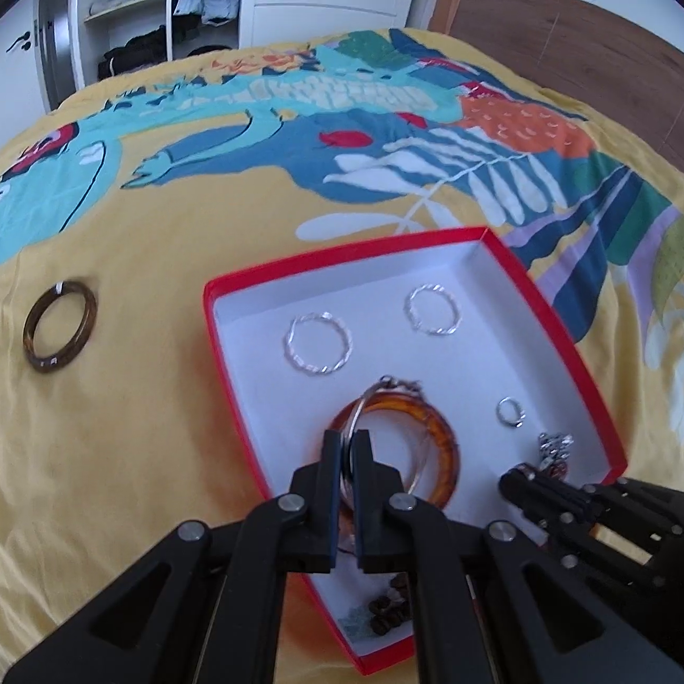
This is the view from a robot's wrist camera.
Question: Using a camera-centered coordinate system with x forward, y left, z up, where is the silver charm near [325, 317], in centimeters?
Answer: (19.8, 1.3, 2.3)

